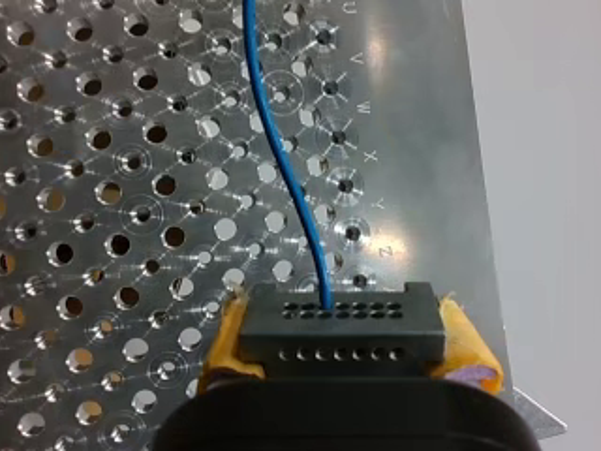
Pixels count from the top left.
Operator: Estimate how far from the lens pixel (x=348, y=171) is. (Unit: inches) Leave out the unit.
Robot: 9.1
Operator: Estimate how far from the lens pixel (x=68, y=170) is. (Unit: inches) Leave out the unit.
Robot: 8.5
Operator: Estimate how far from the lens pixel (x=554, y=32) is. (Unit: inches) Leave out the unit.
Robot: 9.9
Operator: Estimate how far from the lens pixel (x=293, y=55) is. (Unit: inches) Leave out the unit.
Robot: 9.0
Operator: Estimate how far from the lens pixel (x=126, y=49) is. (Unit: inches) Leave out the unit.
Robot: 8.6
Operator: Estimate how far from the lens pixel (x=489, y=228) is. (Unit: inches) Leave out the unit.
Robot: 9.5
